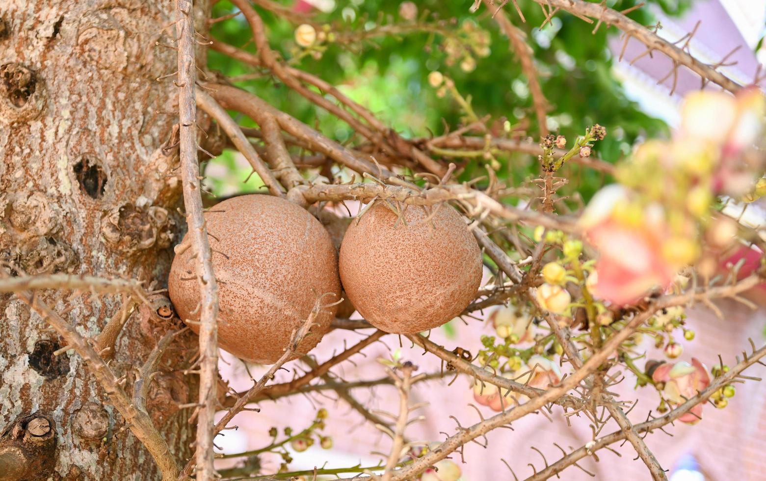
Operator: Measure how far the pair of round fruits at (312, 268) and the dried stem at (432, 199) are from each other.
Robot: About 0.225m.
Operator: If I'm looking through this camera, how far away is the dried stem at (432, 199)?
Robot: About 0.973m.
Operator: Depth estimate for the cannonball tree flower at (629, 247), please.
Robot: About 0.751m.
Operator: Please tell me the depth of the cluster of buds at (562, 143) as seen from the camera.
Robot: About 1.121m.
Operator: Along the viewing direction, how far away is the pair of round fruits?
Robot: About 1.149m.
